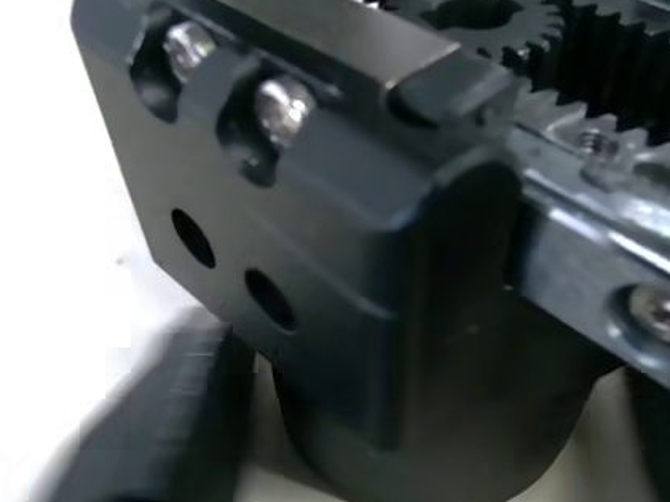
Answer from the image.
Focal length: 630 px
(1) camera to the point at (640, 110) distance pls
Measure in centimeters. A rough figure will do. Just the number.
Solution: 6
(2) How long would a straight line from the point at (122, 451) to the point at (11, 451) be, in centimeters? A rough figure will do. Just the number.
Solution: 4
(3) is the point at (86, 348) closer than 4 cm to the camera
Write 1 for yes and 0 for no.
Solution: 0
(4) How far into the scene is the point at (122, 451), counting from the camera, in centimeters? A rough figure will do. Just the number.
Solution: 6
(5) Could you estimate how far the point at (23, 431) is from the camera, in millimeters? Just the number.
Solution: 94
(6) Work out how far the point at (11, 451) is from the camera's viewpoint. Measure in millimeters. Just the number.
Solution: 91
